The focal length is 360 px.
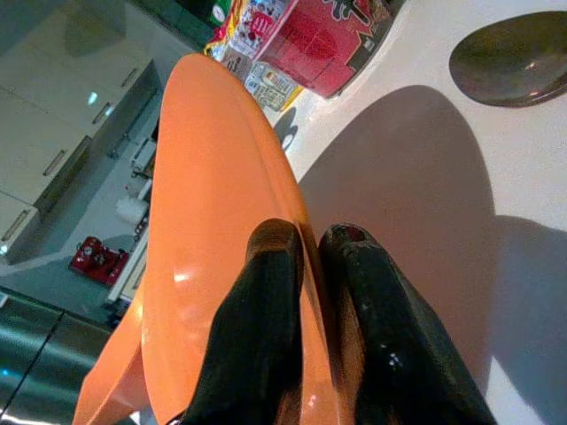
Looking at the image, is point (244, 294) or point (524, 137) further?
point (524, 137)

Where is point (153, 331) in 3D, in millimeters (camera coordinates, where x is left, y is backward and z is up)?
(92, -257, -87)

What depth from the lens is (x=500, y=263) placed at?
0.109 metres

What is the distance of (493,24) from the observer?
16.2cm

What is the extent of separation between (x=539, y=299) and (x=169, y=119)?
8.23 inches

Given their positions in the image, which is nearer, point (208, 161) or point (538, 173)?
point (538, 173)

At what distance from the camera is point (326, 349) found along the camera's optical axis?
78 millimetres

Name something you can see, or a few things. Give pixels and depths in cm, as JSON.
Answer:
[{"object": "dark spoon", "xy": [509, 58], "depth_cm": 14.4}]

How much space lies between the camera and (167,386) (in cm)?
23.7

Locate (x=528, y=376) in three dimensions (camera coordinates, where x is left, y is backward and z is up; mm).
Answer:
(-60, -89, -41)

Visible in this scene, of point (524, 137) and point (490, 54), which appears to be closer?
point (524, 137)

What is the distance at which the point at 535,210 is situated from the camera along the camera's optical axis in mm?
108

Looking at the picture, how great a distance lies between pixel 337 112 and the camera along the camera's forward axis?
12.53 inches

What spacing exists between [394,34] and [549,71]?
0.195 meters

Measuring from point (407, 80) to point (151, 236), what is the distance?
20.8 cm

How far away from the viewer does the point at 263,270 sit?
0.070 metres

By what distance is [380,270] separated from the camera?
0.071 metres

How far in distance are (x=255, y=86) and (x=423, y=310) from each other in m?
0.478
